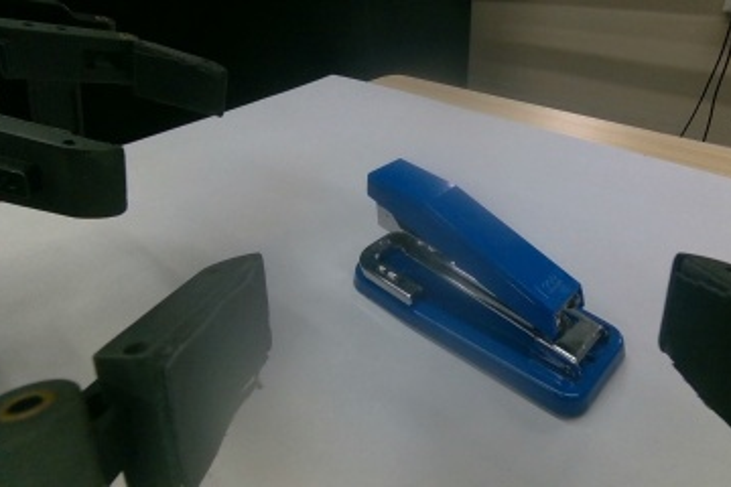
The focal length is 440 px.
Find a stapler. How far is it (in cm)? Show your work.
Position in the image: (451, 270)
Opposite edges: (378, 219), (608, 375)
Size in pixels = √((608 − 378)² + (375 − 219)²) = 278 px
True size ≈ 12.9 cm
Distance from the camera = focal length × true size / size in pixels = 440 × 12.9 / 278 = 20.4 cm
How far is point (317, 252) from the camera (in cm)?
26.6
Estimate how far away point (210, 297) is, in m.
0.074
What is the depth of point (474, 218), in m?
0.193
